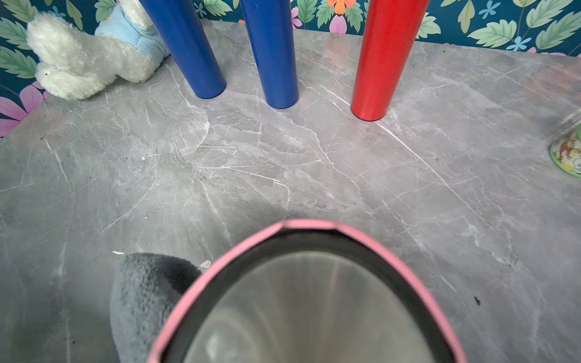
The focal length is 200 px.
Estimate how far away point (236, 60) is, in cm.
45.3
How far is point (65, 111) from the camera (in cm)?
40.7
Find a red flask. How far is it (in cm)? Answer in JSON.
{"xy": [383, 57], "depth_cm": 24.6}
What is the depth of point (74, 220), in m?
0.300
